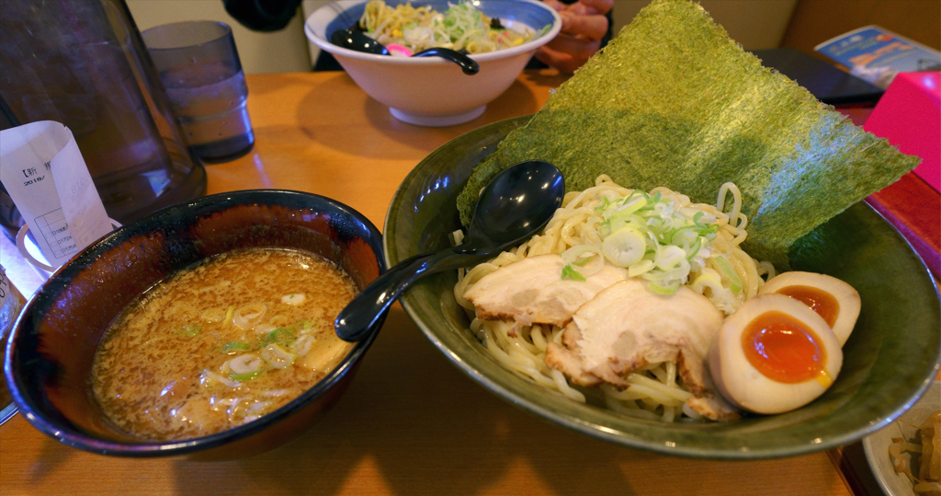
<question>In the real world, how wide is the sliced chashu pork located at 643,340 in cm?</question>
<answer>5.9</answer>
<question>I'm wondering whether the soft-boiled egg half located at 775,354 is less wide than 7 cm.</question>
<answer>yes</answer>
<question>Looking at this picture, how long is the miso dipping broth in cm?</question>
<answer>11.6</answer>
<question>What's the real length of the orange egg yolk located at 784,348, longest dimension in cm?</question>
<answer>3.5</answer>
<question>Tell me the actual length of the glass of water. Use cm.</question>
<answer>10.7</answer>
